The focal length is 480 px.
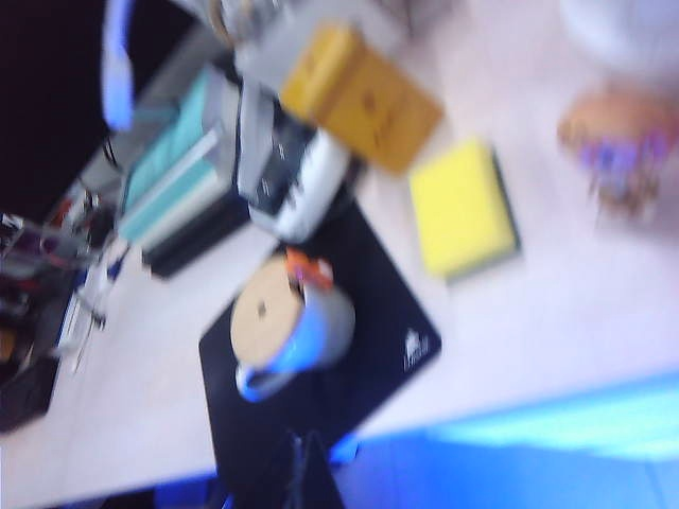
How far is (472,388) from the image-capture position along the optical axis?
35.4 centimetres

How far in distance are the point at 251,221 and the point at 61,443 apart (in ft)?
2.185

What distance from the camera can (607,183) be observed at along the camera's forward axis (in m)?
0.281

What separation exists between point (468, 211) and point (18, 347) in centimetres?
142.0

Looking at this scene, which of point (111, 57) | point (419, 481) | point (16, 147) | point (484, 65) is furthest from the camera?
point (419, 481)

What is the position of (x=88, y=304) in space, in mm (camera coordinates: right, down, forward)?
(-573, 116, 1081)

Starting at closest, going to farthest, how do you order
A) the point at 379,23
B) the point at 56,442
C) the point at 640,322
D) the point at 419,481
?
the point at 640,322, the point at 379,23, the point at 56,442, the point at 419,481

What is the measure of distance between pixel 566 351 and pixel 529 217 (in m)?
0.104

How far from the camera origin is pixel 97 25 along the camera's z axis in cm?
53.1

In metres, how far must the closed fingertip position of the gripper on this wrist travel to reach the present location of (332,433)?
0.362

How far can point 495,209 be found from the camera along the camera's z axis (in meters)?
0.358

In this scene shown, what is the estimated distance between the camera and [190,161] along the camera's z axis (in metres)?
0.648

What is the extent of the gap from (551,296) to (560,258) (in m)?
0.028

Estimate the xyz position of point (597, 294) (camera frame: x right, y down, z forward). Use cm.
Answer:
(16.2, 2.7, 31.2)

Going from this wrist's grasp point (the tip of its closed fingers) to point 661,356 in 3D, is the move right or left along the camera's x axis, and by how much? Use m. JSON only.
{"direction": "right", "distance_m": 0.188}

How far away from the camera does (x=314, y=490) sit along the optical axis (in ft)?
0.258

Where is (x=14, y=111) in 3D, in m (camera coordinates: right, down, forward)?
(-0.427, -0.182, 0.623)

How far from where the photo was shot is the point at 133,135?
837 mm

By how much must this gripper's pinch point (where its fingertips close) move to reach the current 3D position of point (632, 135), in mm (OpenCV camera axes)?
(152, -96, 146)

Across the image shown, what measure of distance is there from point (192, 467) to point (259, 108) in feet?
1.625

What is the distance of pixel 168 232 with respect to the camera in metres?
0.751

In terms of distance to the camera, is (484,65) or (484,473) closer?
(484,65)

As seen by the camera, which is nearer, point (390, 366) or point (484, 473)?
point (390, 366)

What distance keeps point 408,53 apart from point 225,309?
0.394 meters

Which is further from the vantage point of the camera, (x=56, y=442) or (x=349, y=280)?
(x=56, y=442)

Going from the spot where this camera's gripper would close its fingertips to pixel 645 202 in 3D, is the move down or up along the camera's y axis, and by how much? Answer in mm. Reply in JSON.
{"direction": "up", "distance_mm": 67}

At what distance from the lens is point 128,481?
2.288 ft
